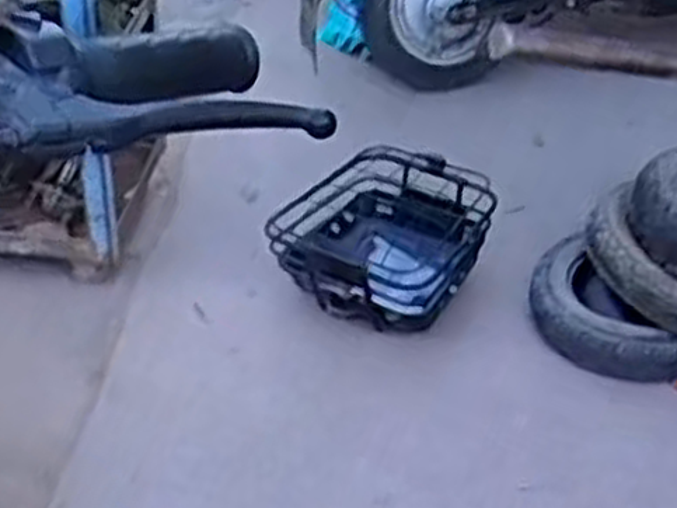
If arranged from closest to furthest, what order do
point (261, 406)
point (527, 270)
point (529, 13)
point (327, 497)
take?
1. point (327, 497)
2. point (261, 406)
3. point (527, 270)
4. point (529, 13)

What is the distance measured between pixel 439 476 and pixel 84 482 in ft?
1.577

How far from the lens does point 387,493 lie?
54.70 inches

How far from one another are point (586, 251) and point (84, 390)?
784 mm

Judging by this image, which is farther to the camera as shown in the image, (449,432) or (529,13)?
(529,13)

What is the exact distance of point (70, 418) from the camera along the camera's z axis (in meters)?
1.519

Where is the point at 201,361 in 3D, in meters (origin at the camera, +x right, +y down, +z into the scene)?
(-0.209, 0.164, 1.603)

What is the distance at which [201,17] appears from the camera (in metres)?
2.330

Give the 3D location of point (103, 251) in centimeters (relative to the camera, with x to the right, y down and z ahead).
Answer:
(-37.4, -0.4, 167.3)

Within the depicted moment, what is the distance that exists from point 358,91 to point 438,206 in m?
0.480

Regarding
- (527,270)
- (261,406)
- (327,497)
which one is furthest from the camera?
(527,270)

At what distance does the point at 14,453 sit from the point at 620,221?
36.86 inches

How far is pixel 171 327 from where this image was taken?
65.39 inches

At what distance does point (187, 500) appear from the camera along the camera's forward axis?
4.543 ft

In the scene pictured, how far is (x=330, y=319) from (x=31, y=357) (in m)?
0.451

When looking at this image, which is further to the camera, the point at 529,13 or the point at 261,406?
the point at 529,13

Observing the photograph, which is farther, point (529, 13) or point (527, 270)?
point (529, 13)

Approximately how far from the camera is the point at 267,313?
1658 mm

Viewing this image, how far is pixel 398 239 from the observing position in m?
1.702

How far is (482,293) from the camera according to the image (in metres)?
1.715

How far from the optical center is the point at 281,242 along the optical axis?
5.180 ft

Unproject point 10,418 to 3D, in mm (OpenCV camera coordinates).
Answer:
(-458, 230, 1483)

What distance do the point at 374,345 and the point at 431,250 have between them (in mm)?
199
